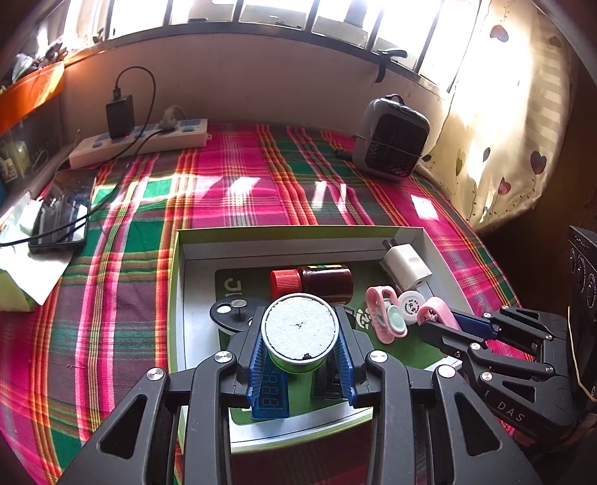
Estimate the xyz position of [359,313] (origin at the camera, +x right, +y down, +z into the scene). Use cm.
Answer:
(5.1, 5.0, 18.4)

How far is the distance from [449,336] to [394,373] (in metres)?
0.096

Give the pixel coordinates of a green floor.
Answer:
[291,232]

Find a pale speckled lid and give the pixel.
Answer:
[298, 334]

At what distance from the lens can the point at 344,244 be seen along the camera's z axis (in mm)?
211

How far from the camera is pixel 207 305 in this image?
0.159 meters

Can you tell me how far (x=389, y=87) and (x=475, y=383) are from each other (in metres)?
0.566

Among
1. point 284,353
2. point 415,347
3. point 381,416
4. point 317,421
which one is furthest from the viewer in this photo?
point 415,347

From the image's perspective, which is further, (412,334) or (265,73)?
(265,73)

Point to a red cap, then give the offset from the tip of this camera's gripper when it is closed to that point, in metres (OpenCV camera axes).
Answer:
[285, 283], offset (-0.008, -0.015, 0.022)

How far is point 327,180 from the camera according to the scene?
0.318 metres

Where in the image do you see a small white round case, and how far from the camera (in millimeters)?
[410, 302], 175 millimeters

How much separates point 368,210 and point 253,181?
15.3 cm

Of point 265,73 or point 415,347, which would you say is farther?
point 265,73

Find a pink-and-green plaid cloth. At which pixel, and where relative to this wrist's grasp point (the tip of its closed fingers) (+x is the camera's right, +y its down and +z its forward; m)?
(223, 186), offset (-0.087, -0.114, 0.123)

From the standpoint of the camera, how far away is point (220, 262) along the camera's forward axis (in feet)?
0.604

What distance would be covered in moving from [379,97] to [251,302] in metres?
0.523

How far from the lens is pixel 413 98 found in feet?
1.392

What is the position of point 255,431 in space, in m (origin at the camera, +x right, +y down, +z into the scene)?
(-0.026, 0.110, 0.109)

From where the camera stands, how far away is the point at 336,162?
1.200 ft

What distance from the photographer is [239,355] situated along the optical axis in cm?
8.0

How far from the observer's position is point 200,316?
0.497 feet
